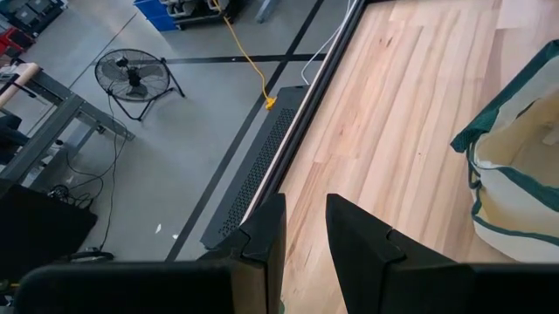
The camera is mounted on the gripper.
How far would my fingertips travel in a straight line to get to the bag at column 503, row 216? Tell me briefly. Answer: About 227 mm straight-line.
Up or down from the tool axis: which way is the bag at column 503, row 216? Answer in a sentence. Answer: Move down.
